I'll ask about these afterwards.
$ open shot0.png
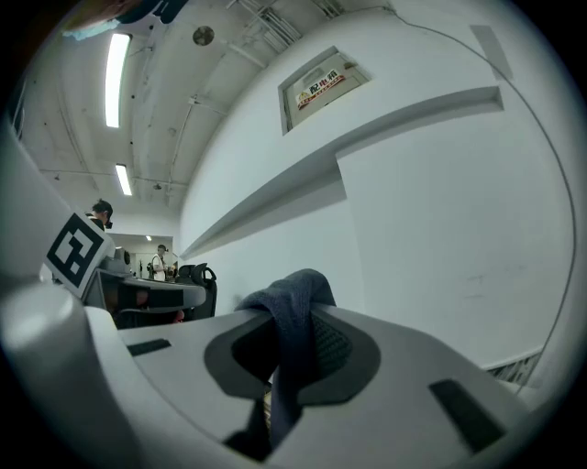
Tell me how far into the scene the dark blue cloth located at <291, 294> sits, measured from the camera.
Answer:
The camera is 9.1 cm from the dark blue cloth located at <291, 294>.
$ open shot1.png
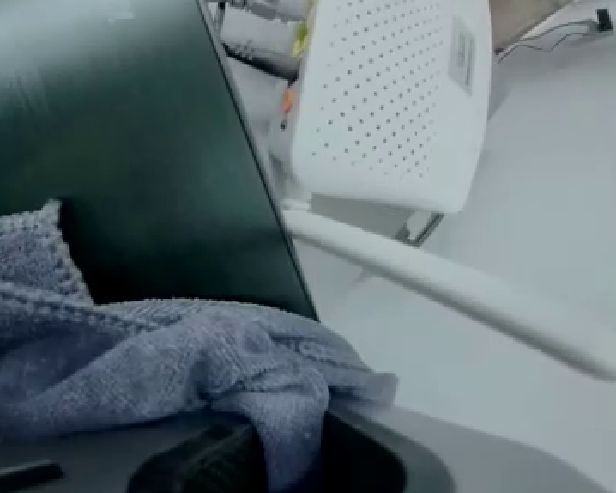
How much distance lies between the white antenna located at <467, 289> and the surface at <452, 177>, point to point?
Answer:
Approximately 10.7 cm.
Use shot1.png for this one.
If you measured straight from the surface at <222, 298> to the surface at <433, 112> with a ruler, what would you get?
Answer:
I get 12.5 cm.
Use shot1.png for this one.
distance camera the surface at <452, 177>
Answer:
Somewhere near 12.7 cm.
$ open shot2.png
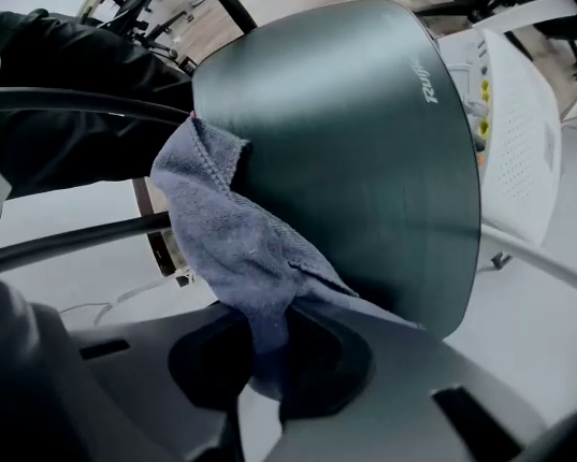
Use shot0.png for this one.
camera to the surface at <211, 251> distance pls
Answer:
156.3 cm or so.
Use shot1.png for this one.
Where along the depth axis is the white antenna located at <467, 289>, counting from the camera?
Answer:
About 4.2 cm from the camera.
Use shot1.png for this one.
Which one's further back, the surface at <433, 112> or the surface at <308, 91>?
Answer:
The more distant is the surface at <433, 112>.
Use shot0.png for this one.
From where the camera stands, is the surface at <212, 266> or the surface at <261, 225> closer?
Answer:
The surface at <261, 225> is closest.
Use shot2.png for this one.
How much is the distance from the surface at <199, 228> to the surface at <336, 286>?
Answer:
9.1 cm
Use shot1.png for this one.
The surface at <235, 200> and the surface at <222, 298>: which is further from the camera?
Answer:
The surface at <222, 298> is further away.
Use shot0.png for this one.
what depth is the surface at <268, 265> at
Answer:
Its depth is about 80.8 cm.
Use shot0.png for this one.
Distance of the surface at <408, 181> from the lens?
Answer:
30.7 cm.
